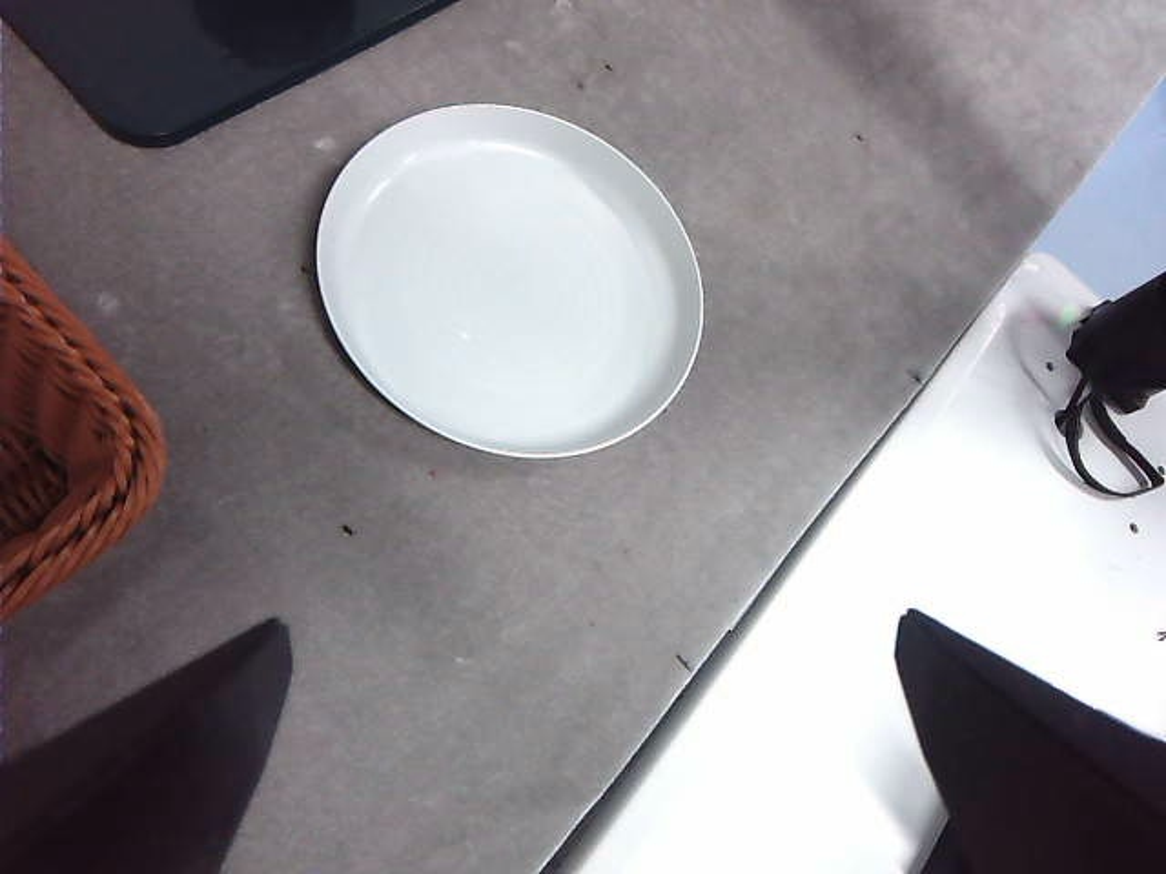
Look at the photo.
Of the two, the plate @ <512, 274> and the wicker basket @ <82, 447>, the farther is the plate.
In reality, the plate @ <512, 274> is 188 mm wide.
